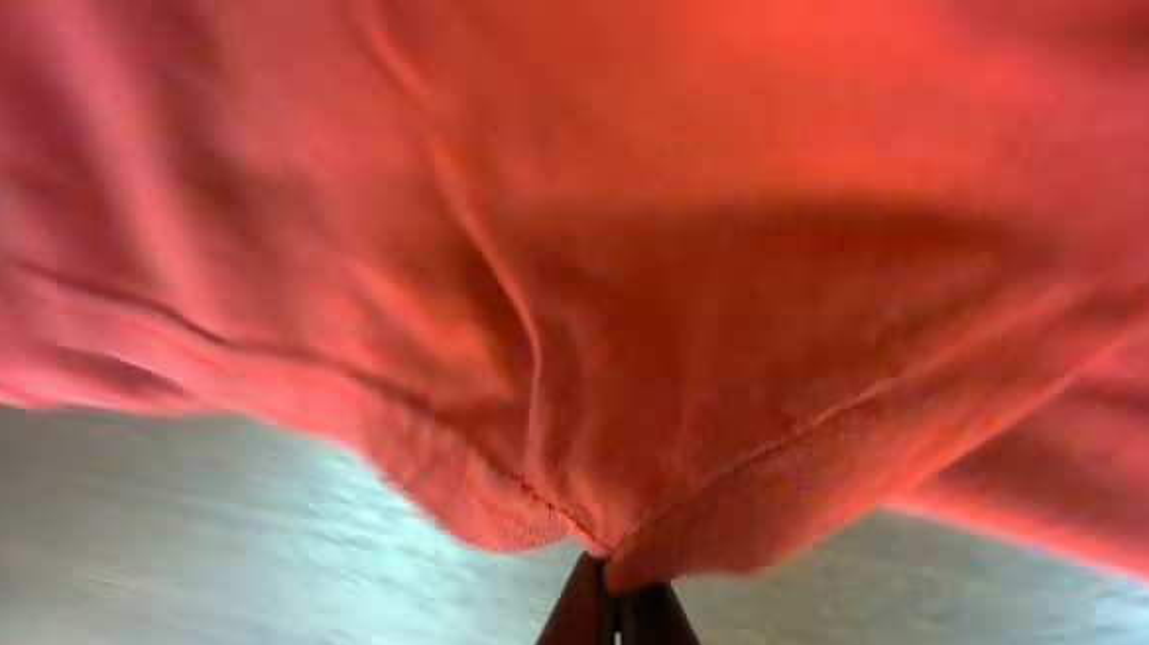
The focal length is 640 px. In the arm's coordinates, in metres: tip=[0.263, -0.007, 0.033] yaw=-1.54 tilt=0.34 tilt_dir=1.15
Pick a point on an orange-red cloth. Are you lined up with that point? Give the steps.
Orange-red cloth: at (644, 354)
Spot straight below the gripper: (662, 499)
Offset right in the image ≈ -0.004 m
Offset up in the image ≈ 0.026 m
Image right, in the arm's axes = (cos(yaw), sin(yaw)) = (cos(-1.54), sin(-1.54)) = (0.031, -1.000)
Image up, in the arm's axes = (-sin(yaw), cos(yaw)) = (1.000, 0.031)
Move = offset right × image right + offset up × image up = -0.004 × (0.031, -1.000) + 0.026 × (1.000, 0.031) = (0.026, 0.005) m
New position = tip + move = (0.263, -0.007) + (0.026, 0.005) = (0.289, -0.002) m
Length of the move = √(0.026² + 0.005²) = 0.026 m
Lined up (within 0.02 m)? 0.026 ≥ 0.02, so no
